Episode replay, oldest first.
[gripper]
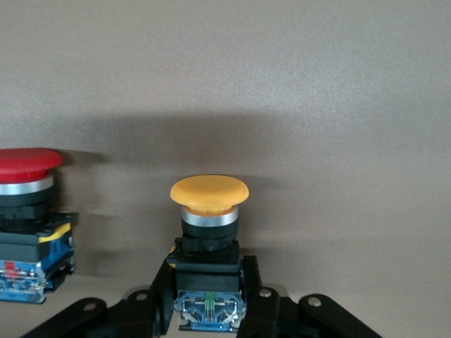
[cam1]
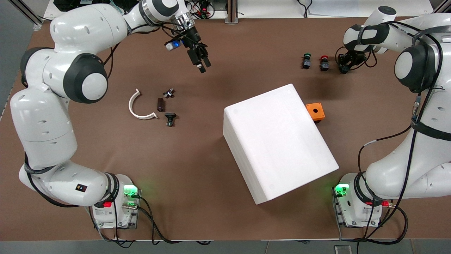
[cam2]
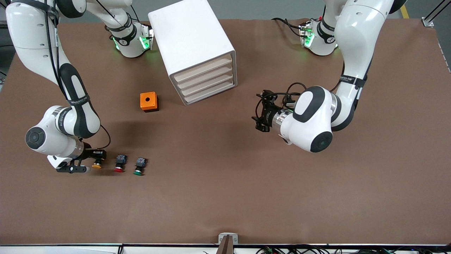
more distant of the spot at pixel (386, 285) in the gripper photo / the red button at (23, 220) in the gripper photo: The spot at pixel (386, 285) in the gripper photo
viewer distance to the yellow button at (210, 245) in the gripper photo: 135 mm
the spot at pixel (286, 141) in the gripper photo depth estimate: 154 mm
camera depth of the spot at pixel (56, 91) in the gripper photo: 154 mm
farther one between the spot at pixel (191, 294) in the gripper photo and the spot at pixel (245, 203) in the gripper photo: The spot at pixel (245, 203) in the gripper photo
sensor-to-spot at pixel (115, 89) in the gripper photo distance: 153 mm
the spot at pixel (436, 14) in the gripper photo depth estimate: 140 mm
